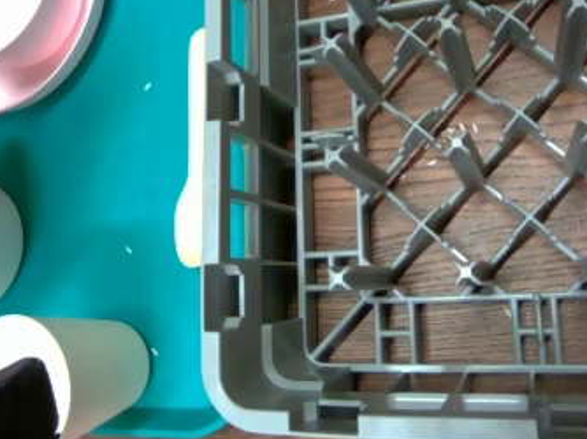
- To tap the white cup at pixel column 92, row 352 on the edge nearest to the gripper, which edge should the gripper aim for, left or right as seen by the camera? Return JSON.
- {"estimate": "right"}
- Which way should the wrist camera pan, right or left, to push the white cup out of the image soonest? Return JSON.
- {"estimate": "right"}
